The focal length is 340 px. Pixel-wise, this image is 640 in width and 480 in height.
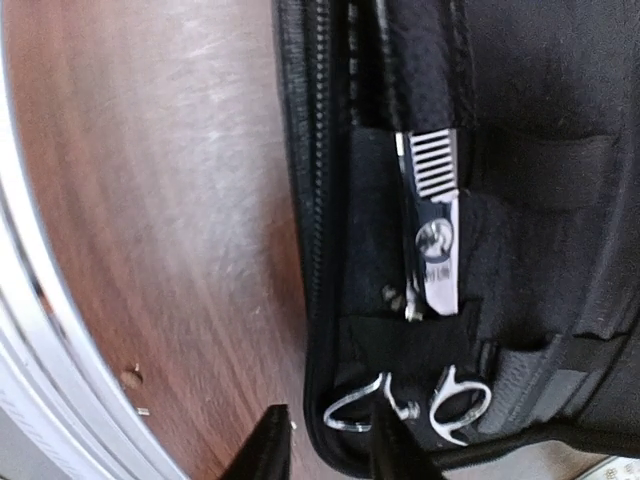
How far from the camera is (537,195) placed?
0.224 ft

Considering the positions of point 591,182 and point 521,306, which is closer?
point 591,182

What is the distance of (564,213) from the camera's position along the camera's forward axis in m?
0.074

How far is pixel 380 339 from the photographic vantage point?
8.6cm

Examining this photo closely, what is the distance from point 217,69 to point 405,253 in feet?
0.195

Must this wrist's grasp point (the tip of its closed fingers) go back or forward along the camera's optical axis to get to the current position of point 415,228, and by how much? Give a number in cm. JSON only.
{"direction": "back", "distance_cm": 2.0}

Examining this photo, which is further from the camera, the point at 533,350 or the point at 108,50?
the point at 533,350

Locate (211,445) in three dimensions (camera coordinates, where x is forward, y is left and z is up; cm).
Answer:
(13.4, 5.4, -9.8)

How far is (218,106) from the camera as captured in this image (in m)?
0.070

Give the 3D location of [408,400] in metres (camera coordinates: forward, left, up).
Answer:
(0.099, -0.027, -0.053)

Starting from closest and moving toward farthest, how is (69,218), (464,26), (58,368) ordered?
(464,26)
(69,218)
(58,368)

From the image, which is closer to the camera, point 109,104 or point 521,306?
point 109,104

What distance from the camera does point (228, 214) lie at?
82 millimetres

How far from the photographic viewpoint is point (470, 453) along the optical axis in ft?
0.401

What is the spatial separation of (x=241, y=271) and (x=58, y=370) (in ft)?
0.374

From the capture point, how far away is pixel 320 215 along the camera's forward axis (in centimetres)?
7.1

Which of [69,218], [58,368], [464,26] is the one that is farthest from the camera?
[58,368]

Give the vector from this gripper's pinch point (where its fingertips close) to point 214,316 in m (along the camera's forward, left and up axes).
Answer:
(0.004, 0.035, 0.031)

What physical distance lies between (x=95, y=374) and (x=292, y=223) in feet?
0.366

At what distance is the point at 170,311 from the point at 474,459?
143 millimetres

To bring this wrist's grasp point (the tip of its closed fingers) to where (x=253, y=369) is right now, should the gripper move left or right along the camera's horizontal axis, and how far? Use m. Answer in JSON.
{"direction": "left", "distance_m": 0.026}

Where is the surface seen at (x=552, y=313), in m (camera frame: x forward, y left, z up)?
(0.090, -0.073, -0.024)

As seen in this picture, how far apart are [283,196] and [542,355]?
0.328 feet

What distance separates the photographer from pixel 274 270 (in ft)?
0.293

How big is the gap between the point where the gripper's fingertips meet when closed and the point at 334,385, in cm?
1.1

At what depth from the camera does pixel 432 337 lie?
0.084 metres
